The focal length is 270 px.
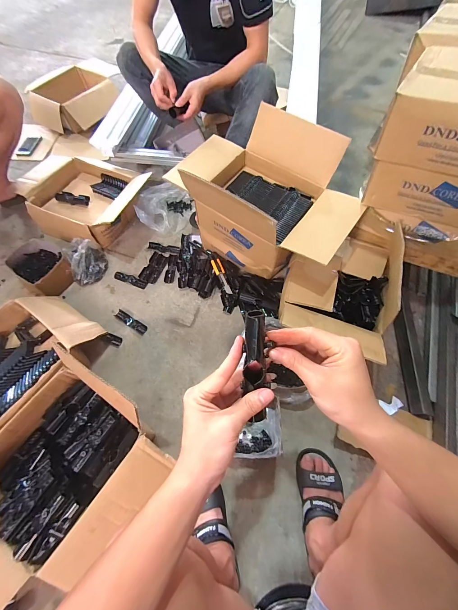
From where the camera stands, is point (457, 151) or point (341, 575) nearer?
point (341, 575)

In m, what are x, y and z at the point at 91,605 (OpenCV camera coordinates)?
(-0.122, 0.268, 0.240)

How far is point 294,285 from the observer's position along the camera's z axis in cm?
81.5

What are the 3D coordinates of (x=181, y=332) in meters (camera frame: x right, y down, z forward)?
(-0.158, 0.091, 0.897)

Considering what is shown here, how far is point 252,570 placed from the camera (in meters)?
0.627

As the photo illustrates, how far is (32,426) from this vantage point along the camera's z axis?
28.18 inches

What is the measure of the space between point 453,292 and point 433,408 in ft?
1.248

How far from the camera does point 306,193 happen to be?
2.859 ft

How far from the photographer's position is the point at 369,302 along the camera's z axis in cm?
80.3

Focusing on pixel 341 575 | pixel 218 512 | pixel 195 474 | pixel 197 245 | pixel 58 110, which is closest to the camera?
pixel 195 474

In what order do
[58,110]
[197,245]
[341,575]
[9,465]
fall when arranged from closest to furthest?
[341,575]
[9,465]
[197,245]
[58,110]

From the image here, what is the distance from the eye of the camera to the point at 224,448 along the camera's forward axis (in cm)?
27.3

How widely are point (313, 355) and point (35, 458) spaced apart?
0.756m

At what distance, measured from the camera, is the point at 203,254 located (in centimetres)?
103.5

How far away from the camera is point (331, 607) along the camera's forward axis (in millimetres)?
398

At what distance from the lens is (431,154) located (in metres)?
0.583

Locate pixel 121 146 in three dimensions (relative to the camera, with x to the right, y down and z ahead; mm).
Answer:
(-452, -663, 1129)

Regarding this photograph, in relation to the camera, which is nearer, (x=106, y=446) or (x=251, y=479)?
(x=106, y=446)

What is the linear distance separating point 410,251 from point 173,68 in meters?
1.060

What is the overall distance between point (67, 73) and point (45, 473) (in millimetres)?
1951

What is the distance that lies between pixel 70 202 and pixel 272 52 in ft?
5.778

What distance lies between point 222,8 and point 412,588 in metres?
1.399

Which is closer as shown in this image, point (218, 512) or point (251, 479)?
point (218, 512)
